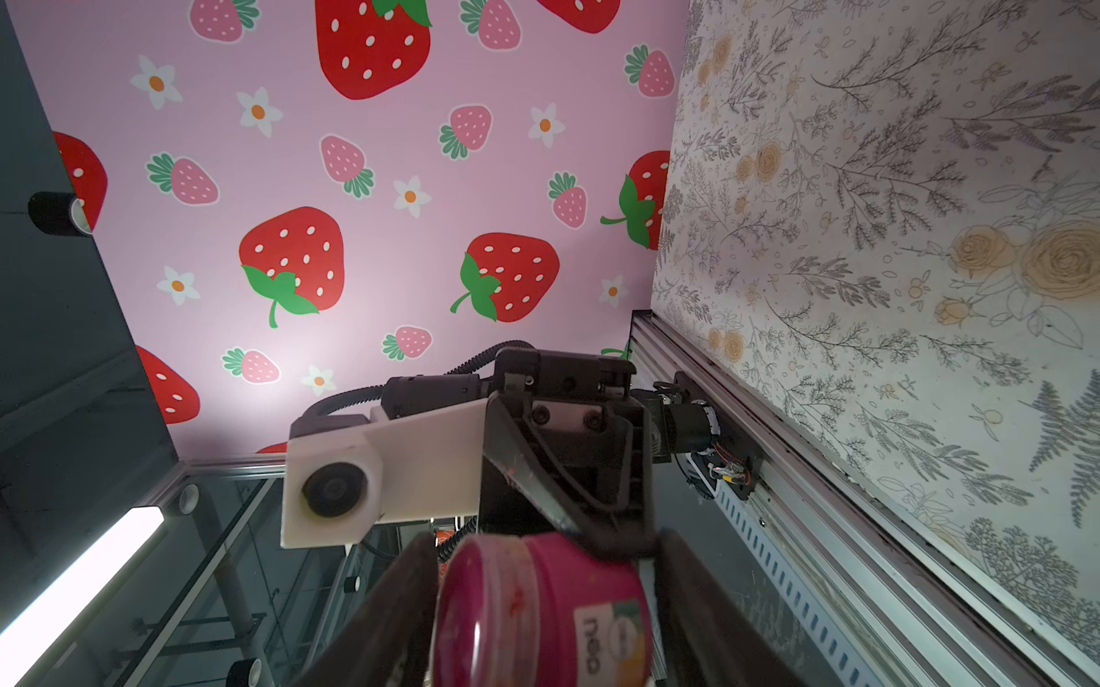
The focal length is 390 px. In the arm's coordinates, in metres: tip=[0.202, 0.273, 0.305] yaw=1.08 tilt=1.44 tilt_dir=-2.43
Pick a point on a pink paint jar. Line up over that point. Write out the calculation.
Pink paint jar: at (540, 614)
Where the gripper would land: (545, 556)
Error right in the image ~ 0.019 m
Error up in the image ~ 0.001 m
Image right, in the arm's axes = (cos(yaw), sin(yaw)) = (cos(1.08), sin(1.08)) = (0.471, 0.882)
Image up, in the arm's axes = (-sin(yaw), cos(yaw)) = (-0.882, 0.471)
Move = error right * image right + error up * image up = 0.019 * (0.471, 0.882) + 0.001 * (-0.882, 0.471) = (0.008, 0.017) m
New position = tip + move = (0.202, 0.273) + (0.008, 0.017) = (0.210, 0.290) m
Length of the move = sqrt(0.008**2 + 0.017**2) = 0.019 m
Lined up before moving (within 0.02 m)? 0.019 < 0.02, so yes
